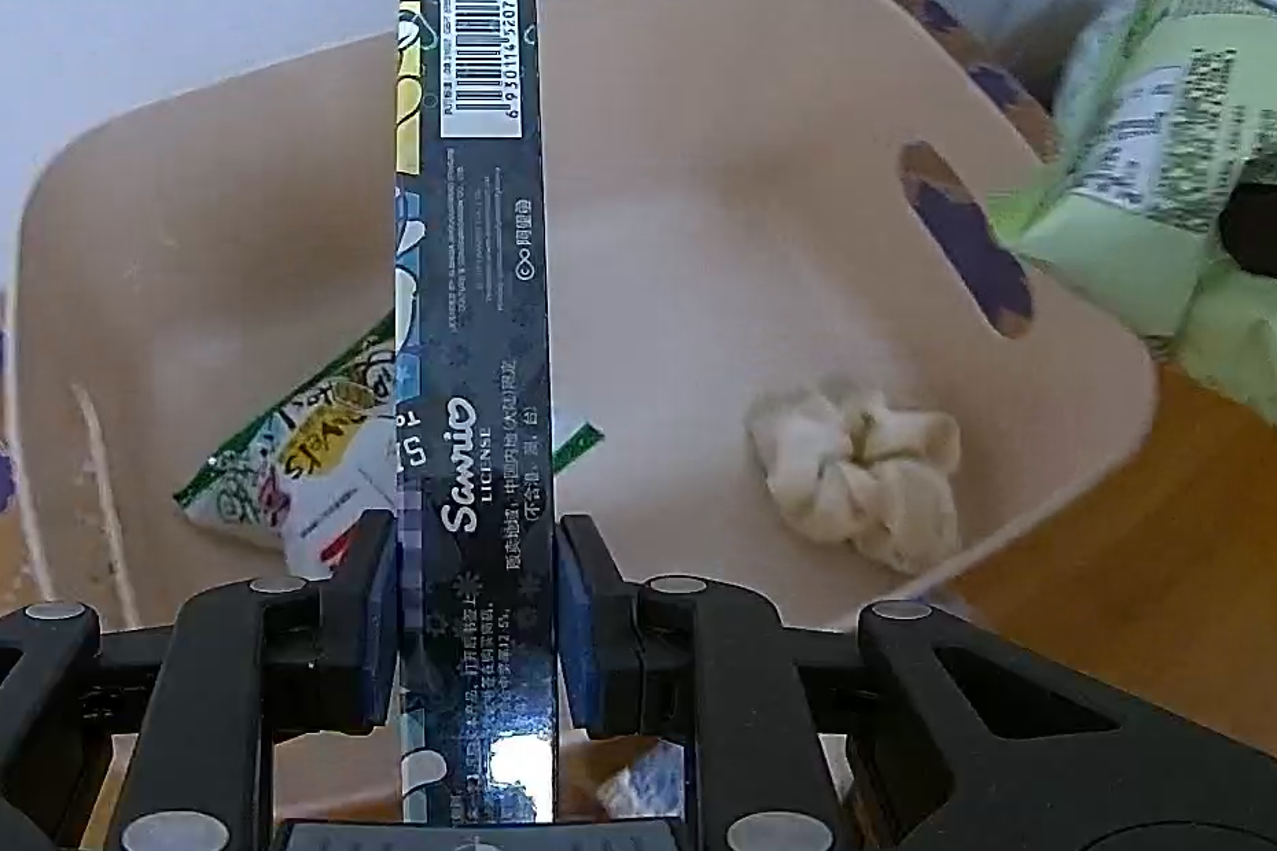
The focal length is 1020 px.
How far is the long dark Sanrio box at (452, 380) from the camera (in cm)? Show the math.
Real size ≈ 2.0 cm
Edges: (394, 382), (549, 379)
Apparent size = sqrt((549 - 394)^2 + (382 - 379)^2) = 155 px
Distance = focal length * real size / apparent size = 1020 * 2.0 / 155 = 13.2 cm
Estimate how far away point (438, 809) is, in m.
0.120
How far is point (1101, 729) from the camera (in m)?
0.069
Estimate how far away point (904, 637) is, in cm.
8.6
